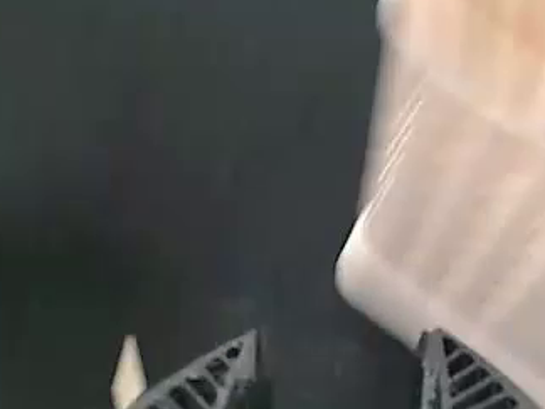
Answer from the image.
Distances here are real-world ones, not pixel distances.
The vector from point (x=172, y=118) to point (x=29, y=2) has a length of 8 centimeters.
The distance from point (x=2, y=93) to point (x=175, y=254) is 10 centimeters.
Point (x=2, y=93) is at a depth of 32 centimeters.
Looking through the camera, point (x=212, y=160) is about 31 centimeters away.
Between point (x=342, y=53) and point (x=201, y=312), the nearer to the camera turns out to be point (x=201, y=312).
